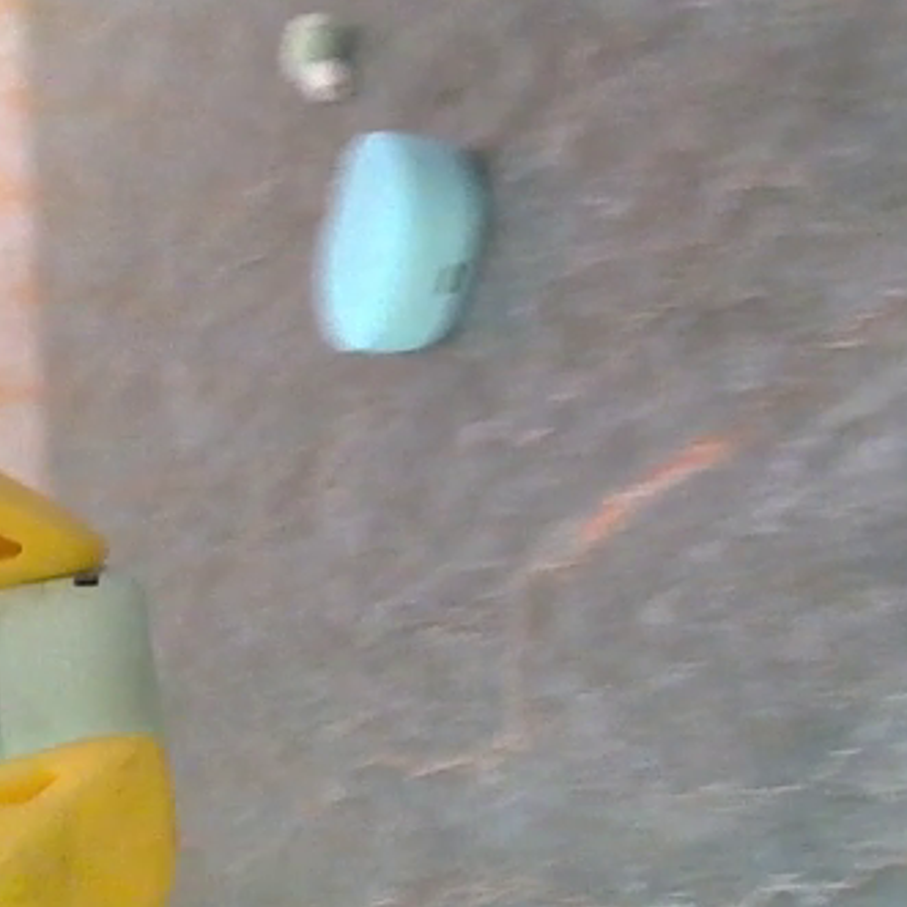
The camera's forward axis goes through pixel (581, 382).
Identify the tiny blurred earbud and give its position relative to the camera as x, y, z in cm, using the axes x right, y down, z forward.
(-8.1, -10.2, 33.4)
